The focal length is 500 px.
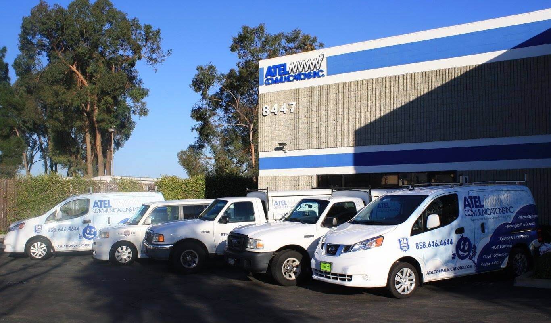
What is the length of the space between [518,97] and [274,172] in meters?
11.2

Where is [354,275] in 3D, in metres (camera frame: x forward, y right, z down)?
(8.76, 1.37, 1.98)

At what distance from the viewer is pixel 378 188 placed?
14.3m

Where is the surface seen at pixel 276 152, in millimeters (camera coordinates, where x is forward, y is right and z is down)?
(24359, 68, -440)

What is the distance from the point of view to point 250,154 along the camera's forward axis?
43.5 metres

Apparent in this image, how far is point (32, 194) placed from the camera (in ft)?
76.9

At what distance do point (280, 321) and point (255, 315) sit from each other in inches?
22.6

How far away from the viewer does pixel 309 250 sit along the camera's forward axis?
35.5 feet

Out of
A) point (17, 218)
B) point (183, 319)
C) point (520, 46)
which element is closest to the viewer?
point (183, 319)

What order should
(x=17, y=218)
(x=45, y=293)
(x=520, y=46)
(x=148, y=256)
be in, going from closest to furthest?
(x=45, y=293), (x=148, y=256), (x=520, y=46), (x=17, y=218)

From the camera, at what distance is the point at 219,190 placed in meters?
27.9

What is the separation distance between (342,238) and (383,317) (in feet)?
5.95

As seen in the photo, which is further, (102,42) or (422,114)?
(102,42)

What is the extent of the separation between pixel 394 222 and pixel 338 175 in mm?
12960

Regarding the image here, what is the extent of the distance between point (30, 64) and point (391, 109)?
151 ft

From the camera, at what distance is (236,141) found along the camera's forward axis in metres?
42.8

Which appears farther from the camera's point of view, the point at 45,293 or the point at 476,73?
the point at 476,73

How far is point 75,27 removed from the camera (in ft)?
133

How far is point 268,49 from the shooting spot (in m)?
40.7

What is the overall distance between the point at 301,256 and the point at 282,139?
13.8m

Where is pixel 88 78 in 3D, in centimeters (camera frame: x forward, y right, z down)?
(4294, -1597, -711)

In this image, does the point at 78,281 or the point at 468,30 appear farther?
the point at 468,30

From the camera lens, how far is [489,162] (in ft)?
60.9
